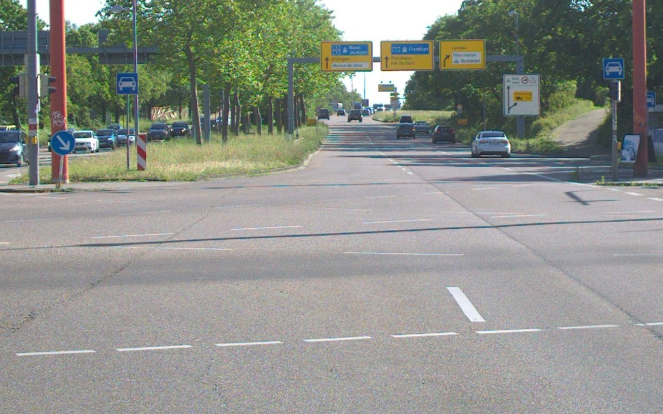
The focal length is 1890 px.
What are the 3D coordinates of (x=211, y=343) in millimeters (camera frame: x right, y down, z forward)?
(-857, 975, 13537)

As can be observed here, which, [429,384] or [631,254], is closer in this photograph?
[429,384]

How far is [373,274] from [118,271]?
2667mm

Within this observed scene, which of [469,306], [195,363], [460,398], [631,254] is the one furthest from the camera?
[631,254]

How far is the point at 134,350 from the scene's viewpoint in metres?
13.2

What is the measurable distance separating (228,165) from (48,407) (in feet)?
145

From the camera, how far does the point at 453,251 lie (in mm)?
22819

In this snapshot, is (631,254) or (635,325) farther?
(631,254)

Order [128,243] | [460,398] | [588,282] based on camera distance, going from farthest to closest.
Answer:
[128,243]
[588,282]
[460,398]

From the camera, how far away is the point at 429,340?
45.2 ft

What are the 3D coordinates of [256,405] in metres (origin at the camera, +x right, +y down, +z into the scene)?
(-0.42, 1.10, 10.55)

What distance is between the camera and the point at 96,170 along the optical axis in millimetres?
51806

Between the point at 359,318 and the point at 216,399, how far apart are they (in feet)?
14.8

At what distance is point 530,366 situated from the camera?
485 inches

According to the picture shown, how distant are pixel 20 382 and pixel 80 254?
10464mm

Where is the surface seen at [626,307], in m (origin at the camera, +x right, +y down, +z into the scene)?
(2.54, 0.86, 16.20)

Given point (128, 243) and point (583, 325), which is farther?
point (128, 243)

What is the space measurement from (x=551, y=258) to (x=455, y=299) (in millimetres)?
5247

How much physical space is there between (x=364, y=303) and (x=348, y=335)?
254 centimetres

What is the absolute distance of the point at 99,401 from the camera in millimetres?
10833

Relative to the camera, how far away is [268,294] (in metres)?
17.2

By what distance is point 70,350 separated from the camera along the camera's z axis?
1326cm

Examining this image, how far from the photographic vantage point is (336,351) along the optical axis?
1319 centimetres
